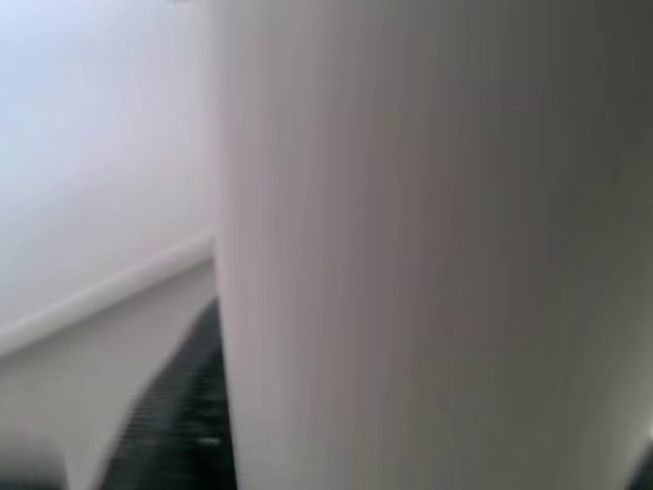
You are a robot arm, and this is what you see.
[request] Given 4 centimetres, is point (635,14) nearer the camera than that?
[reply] No
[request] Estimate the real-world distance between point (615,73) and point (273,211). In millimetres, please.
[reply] 51
